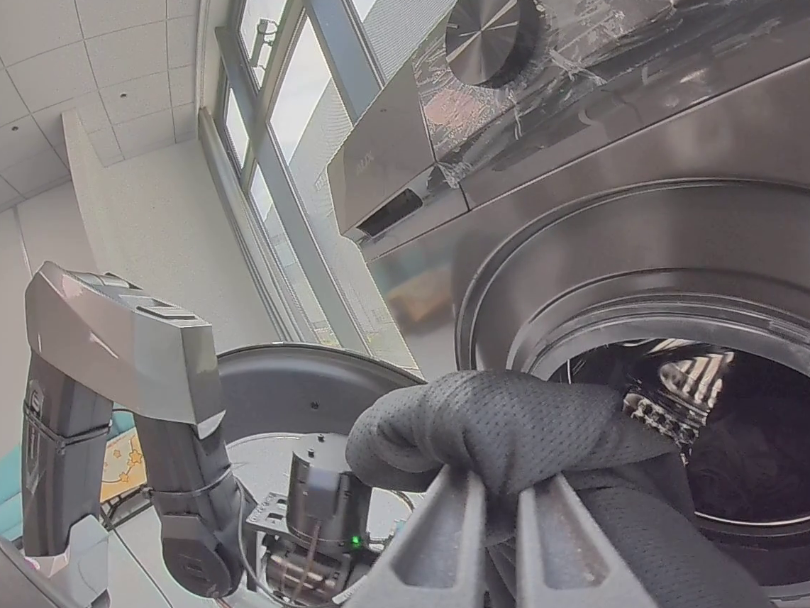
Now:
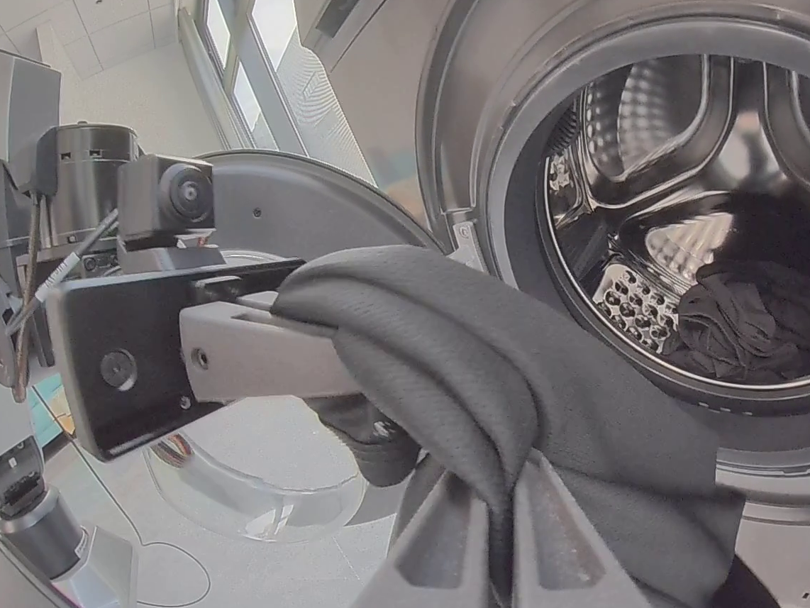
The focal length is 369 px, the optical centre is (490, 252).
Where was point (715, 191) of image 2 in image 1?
hidden
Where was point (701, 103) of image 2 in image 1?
hidden
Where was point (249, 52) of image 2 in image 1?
[266, 157]
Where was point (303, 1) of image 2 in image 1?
[341, 197]
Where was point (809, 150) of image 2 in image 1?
hidden
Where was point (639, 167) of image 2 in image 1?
hidden
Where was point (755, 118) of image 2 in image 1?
hidden
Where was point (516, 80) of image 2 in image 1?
[547, 322]
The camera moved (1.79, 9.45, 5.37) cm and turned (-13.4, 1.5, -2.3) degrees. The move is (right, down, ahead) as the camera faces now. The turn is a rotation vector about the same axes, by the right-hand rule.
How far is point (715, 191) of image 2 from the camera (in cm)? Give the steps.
In image 1: hidden, so can't triangulate
Depth ≈ 42.5 cm
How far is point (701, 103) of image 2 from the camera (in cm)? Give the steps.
In image 1: hidden, so can't triangulate
Depth ≈ 38.3 cm
